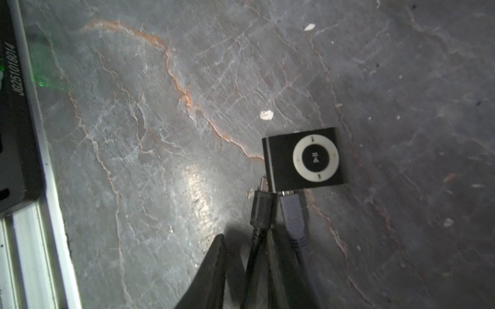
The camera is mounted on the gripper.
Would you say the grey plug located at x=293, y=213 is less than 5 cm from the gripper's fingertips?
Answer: yes
